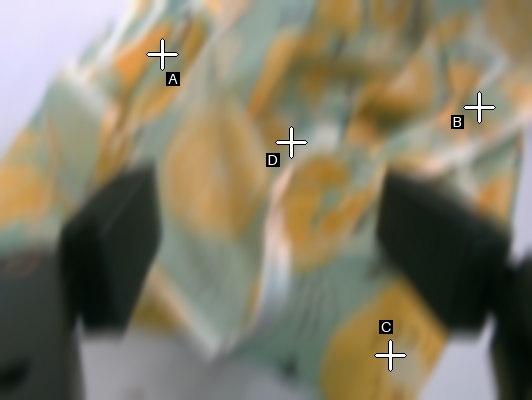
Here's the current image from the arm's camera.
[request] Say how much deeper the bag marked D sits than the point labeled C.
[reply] Around 98 mm
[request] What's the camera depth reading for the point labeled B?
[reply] Around 208 mm
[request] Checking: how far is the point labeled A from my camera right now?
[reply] Around 182 mm
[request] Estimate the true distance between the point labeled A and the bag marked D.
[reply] Around 87 mm
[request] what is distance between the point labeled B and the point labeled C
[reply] Around 157 mm
